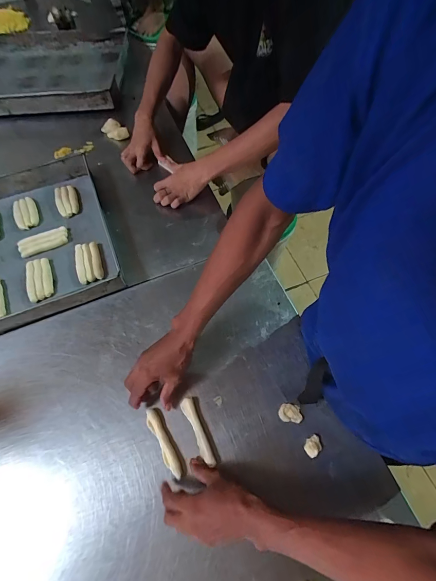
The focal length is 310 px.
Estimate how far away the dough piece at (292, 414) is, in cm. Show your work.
Endpoints: (277, 414), (302, 414)
Physical span ≈ 4.4 cm
Span in pixels = 302 - 277 = 25 px
Depth = focal length × physical span / span in pixels = 310 × 4.4 / 25 = 54.6 cm
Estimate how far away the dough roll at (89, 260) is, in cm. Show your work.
Endpoints: (84, 243), (91, 282)
Physical span ≈ 9.1 cm
Span in pixels = √((91 - 84)² + (282 - 243)²) = 40 px
Depth = focal length × physical span / span in pixels = 310 × 9.1 / 40 = 70.5 cm
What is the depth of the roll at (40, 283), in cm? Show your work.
Endpoints: (39, 258), (39, 302)
Physical span ≈ 9.6 cm
Span in pixels = 302 - 258 = 44 px
Depth = focal length × physical span / span in pixels = 310 × 9.6 / 44 = 67.6 cm
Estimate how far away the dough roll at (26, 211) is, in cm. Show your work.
Endpoints: (26, 196), (26, 230)
Physical span ≈ 8.4 cm
Span in pixels = 230 - 196 = 34 px
Depth = focal length × physical span / span in pixels = 310 × 8.4 / 34 = 76.6 cm
